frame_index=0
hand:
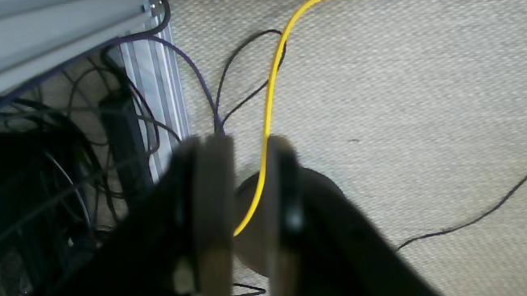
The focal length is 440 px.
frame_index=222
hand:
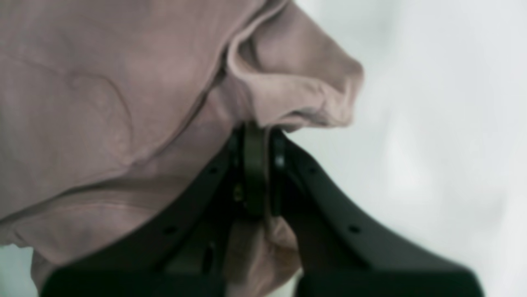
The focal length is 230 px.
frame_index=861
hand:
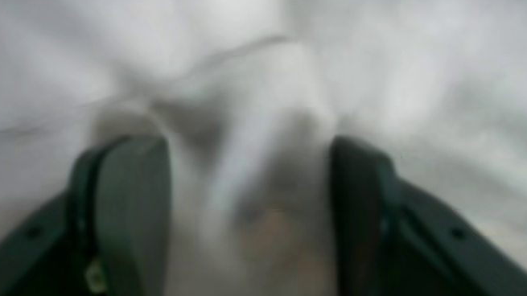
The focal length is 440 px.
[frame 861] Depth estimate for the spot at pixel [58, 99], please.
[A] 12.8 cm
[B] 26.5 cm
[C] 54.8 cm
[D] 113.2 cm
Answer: [A] 12.8 cm
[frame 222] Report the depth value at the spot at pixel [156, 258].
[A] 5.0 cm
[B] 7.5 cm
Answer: [A] 5.0 cm
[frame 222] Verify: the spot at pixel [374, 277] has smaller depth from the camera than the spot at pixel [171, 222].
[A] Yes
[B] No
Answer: [A] Yes
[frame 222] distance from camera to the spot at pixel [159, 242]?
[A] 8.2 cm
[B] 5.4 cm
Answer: [B] 5.4 cm
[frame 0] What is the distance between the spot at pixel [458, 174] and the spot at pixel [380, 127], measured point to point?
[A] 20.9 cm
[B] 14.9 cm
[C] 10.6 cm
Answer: [B] 14.9 cm
